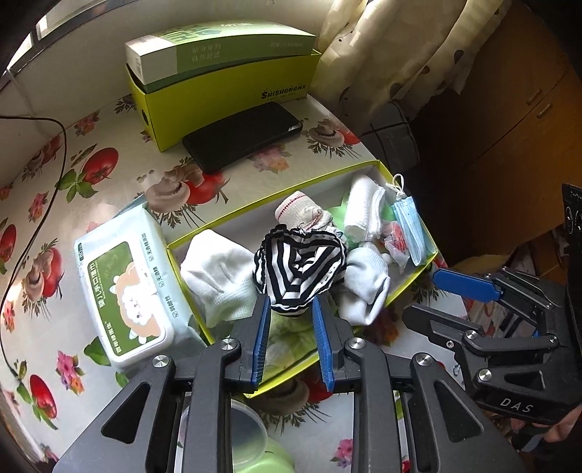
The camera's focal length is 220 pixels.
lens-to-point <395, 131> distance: 22.9 inches
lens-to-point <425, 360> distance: 2.5 inches
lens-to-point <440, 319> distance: 4.0 inches
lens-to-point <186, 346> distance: 5.5 inches
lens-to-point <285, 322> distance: 6.9 inches
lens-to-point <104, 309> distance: 4.8 inches
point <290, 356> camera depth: 7.0 inches
